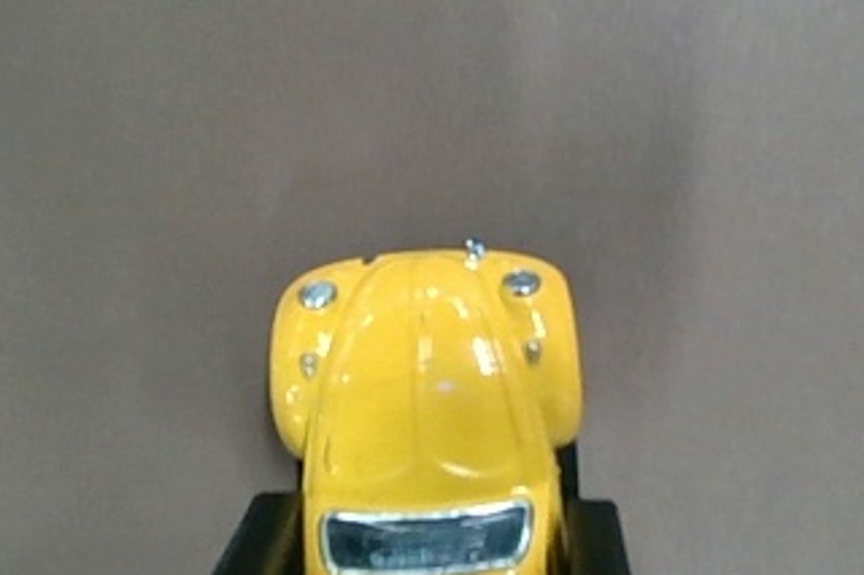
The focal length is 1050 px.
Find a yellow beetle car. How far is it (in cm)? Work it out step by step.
Position in the image: (422, 368)
Opposite edges: (306, 531), (560, 531)
Span in the image = 560 - 306 = 254 px
Physical span ≈ 3.5 cm
Distance = focal length × physical span / span in the image = 1050 × 3.5 / 254 = 14.5 cm
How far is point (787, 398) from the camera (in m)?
0.182
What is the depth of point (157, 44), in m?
0.178
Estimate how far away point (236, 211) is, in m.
0.179
